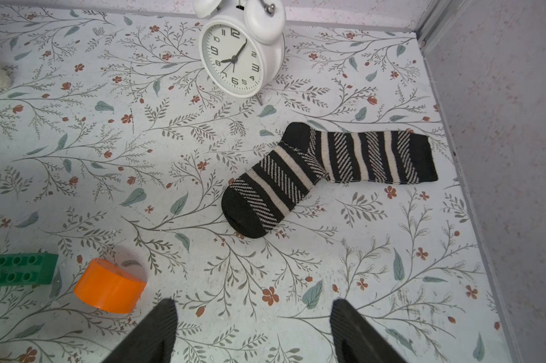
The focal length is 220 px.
Horizontally, the clock is offset from the gripper to the left.
From the fingertips, the distance to the striped sock comes to 24.7 centimeters.
Counting only the direction the gripper points, the clock is ahead of the jaw tips by 27.3 centimeters.
Relative to where the jaws point in the wrist view, the clock is 10.6 centimeters up.
